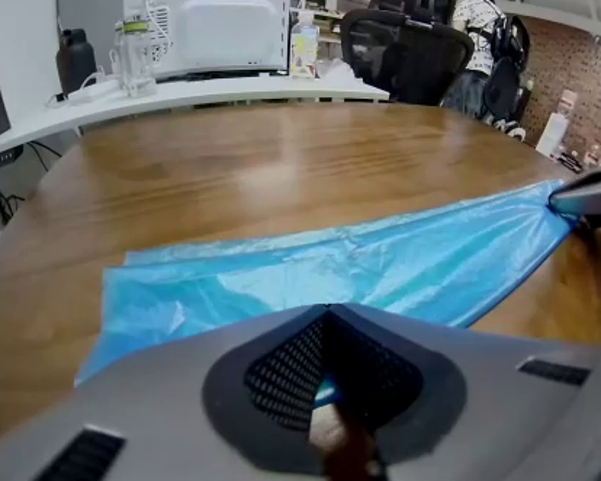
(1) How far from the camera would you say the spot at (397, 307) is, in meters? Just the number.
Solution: 0.123
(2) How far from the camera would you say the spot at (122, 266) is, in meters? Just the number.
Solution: 0.131
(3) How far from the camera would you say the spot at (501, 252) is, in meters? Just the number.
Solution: 0.148
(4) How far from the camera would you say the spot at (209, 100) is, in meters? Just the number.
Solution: 0.363
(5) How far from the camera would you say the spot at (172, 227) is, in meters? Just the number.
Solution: 0.158
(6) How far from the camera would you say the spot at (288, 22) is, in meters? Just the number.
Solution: 0.431
